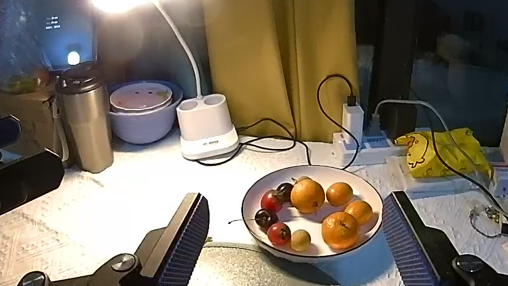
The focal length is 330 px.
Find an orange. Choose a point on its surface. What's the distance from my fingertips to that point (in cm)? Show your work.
Where the fingertips would meet: at (298, 202), depth ≈ 12.9 cm
Orange: at (340, 229), depth ≈ 35.1 cm
Ahead = object depth - fingertip depth = 35.1 - 12.9 = 22.2 cm
Right of the fingertips ≈ 4.9 cm
Down from the fingertips ≈ 9.6 cm
Total distance = √(ahead² + right² + down²) = √(22.2² + 4.9² + 9.6²) = 24.7 cm
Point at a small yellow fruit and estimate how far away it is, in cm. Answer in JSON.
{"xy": [340, 193], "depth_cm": 42.5}
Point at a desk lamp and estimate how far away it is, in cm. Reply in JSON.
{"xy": [208, 134], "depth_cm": 57.6}
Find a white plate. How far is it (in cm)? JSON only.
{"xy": [325, 171], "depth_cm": 47.7}
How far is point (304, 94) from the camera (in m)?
0.57
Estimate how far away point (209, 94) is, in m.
0.61
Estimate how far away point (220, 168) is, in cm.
52.7
